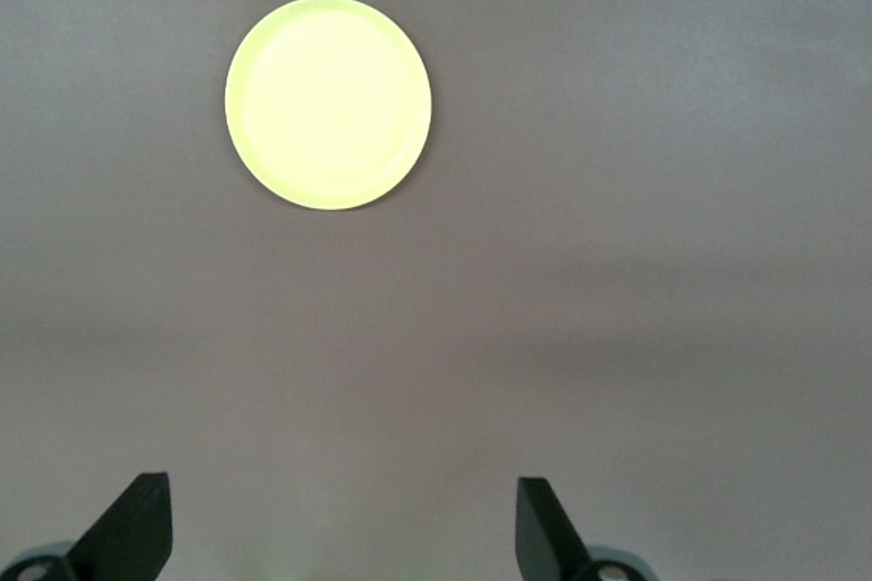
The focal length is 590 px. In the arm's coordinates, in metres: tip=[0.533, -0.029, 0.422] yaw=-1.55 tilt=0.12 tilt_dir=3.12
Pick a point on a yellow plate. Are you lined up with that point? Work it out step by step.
Yellow plate: at (329, 101)
Where the gripper would land: (375, 236)
Error right in the picture: about -0.040 m
Error up in the picture: about 0.128 m
Picture right, in the arm's axes = (cos(yaw), sin(yaw)) = (cos(-1.55), sin(-1.55)) = (0.021, -1.000)
Picture up, in the arm's axes = (-sin(yaw), cos(yaw)) = (1.000, 0.021)
Move = error right * picture right + error up * picture up = -0.040 * (0.021, -1.000) + 0.128 * (1.000, 0.021) = (0.127, 0.043) m
Target = tip + move = (0.533, -0.029) + (0.127, 0.043) = (0.660, 0.014) m
Distance to move = sqrt(0.127^2 + 0.043^2) = 0.134 m
Lined up (within 0.02 m)? 0.134 >= 0.02, so no
